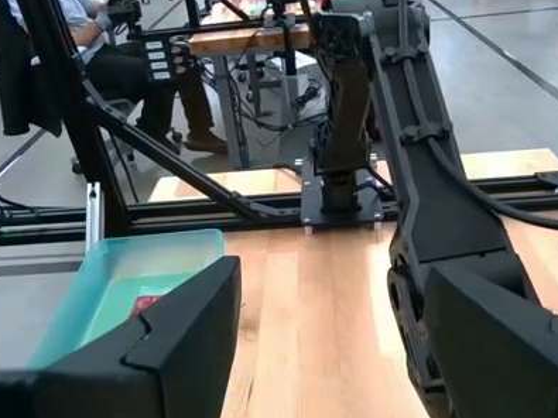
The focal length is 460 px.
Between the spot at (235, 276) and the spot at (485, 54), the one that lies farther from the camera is the spot at (485, 54).
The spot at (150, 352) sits 6 centimeters from the camera.
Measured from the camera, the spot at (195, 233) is 65 centimeters away.
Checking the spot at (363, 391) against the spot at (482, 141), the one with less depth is the spot at (363, 391).
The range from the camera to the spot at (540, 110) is 280 centimeters.
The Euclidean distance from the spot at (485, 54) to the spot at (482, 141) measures 155 centimeters.
